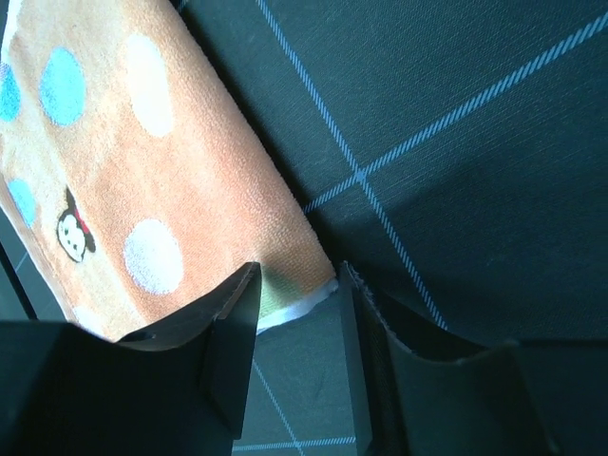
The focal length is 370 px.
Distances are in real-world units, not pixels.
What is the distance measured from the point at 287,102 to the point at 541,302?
11.5cm

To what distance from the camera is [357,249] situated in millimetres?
148

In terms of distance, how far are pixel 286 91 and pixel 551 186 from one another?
0.098m

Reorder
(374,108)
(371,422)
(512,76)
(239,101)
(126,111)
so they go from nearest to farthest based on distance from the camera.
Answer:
(371,422) → (512,76) → (374,108) → (239,101) → (126,111)

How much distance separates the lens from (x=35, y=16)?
0.731ft

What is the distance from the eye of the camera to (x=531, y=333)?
12.0 centimetres

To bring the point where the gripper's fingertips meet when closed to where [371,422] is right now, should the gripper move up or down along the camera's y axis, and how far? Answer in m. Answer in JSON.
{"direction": "down", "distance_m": 0.024}

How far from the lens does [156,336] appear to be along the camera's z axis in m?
0.072

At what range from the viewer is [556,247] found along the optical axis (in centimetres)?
11.0

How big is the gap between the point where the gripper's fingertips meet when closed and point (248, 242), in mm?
31

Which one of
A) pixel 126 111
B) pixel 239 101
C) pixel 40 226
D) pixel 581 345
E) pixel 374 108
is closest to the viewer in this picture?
pixel 581 345

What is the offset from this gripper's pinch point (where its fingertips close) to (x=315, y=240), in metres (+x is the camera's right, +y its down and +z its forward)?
(0.007, -0.013, 0.004)

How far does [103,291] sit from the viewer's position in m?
0.261

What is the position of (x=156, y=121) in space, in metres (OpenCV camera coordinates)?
(-0.073, -0.052, 0.182)

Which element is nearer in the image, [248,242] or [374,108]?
[374,108]

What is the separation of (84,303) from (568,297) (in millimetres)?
305

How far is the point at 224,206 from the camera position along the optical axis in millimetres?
170

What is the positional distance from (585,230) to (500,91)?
0.047 m

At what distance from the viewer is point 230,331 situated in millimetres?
91

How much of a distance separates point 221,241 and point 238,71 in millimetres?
77

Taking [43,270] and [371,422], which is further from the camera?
[43,270]

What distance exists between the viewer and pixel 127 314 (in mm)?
250

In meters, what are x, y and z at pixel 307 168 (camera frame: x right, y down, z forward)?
(0.001, -0.024, 0.151)

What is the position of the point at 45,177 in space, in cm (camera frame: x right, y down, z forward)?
(-19.0, -3.7, 26.8)

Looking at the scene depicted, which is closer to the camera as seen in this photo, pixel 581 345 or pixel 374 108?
pixel 581 345

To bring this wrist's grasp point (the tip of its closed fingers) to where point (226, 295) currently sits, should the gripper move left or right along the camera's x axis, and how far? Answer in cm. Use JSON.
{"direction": "left", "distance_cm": 1.9}

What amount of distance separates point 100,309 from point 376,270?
222mm
